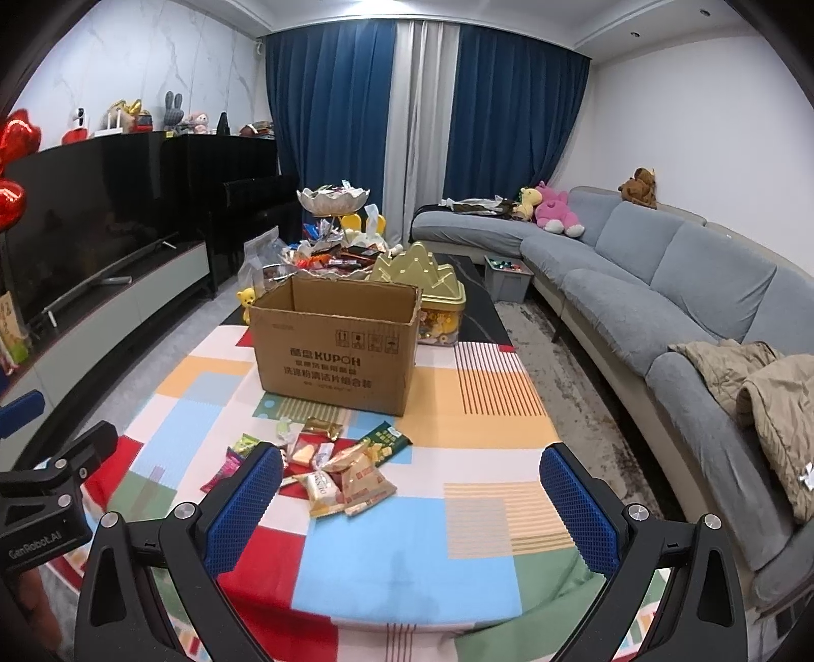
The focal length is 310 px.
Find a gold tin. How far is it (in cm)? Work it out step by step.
Pixel: (425, 277)
Opposite edges: (394, 255), (458, 331)
Size in the image = √((458 - 394)² + (331 - 255)²) = 99 px
Physical size ≈ 19.4 cm
Depth = focal length · physical size / size in the image = 310 · 19.4 / 99 = 60.7 cm
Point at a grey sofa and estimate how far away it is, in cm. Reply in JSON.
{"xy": [662, 284], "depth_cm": 122.6}
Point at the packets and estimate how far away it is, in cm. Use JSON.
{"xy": [336, 469], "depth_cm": 32.8}
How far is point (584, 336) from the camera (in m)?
1.19
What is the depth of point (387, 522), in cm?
31.2
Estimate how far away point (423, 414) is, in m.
0.47
